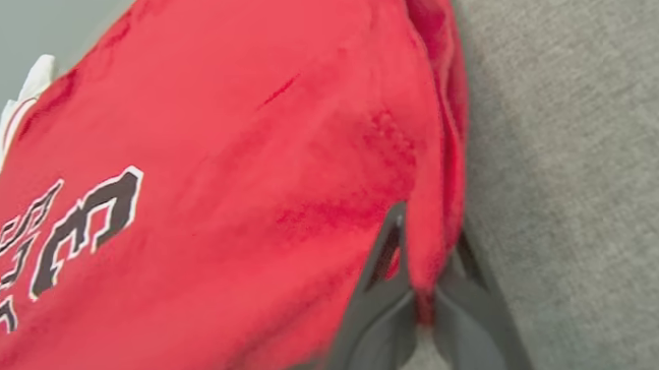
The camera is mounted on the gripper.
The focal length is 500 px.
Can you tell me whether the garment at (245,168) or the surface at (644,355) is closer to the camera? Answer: surface at (644,355)
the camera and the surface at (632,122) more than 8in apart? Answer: no
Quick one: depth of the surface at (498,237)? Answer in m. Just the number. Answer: 0.108
